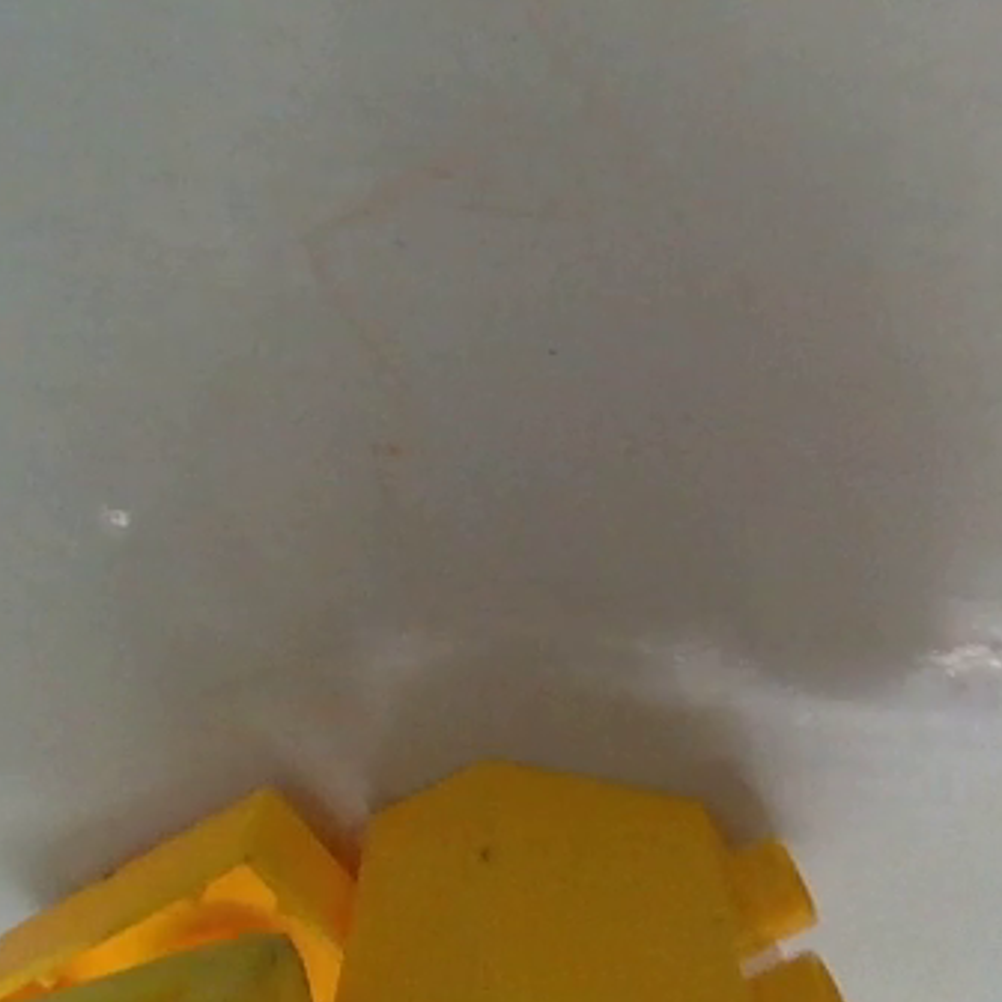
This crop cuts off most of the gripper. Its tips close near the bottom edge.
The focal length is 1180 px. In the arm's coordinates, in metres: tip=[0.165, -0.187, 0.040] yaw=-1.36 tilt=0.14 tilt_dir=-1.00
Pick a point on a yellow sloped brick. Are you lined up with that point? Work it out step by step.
Yellow sloped brick: pixel (556, 991)
Where the gripper would land: (665, 992)
Offset right in the image ≈ -0.008 m
Offset up in the image ≈ 0.005 m
Image right, in the arm's axes = (cos(yaw), sin(yaw)) = (cos(-1.36), sin(-1.36)) = (0.209, -0.978)
Image up, in the arm's axes = (-sin(yaw), cos(yaw)) = (0.978, 0.209)
Move = offset right * image right + offset up * image up = -0.008 * (0.209, -0.978) + 0.005 * (0.978, 0.209) = (0.003, 0.009) m
Target = tip + move = (0.165, -0.187) + (0.003, 0.009) = (0.168, -0.178) m
Length of the move = sqrt(0.003^2 + 0.009^2) = 0.009 m
Lined up (within 0.02 m)? 0.009 < 0.02, so yes
